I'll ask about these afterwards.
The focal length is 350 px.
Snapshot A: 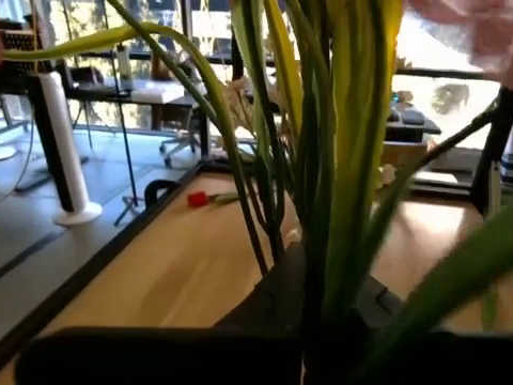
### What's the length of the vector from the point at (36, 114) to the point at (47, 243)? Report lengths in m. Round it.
0.8

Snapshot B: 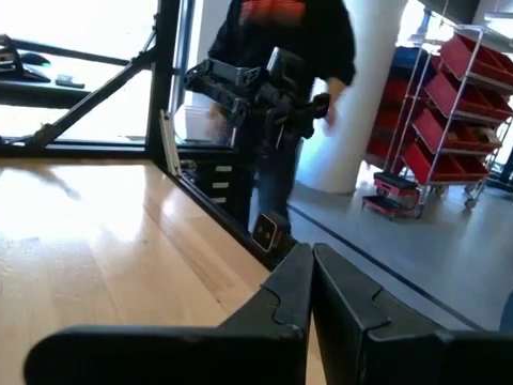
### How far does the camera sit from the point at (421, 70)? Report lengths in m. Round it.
3.3

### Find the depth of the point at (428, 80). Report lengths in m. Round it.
3.3

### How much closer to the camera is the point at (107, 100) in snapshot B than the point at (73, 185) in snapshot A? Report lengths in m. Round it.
1.6

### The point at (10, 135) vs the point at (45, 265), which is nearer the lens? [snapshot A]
point at (45, 265)

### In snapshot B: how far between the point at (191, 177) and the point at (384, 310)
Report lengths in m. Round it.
0.8

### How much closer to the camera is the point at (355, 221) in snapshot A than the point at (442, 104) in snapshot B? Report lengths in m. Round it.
3.0

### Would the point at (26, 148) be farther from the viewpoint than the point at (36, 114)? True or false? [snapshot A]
True.

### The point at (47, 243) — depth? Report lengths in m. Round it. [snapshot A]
2.2

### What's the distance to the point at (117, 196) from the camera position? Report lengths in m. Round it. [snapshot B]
0.6

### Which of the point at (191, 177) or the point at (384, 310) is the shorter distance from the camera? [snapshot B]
point at (384, 310)

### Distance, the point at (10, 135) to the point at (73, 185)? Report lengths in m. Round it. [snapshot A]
2.1

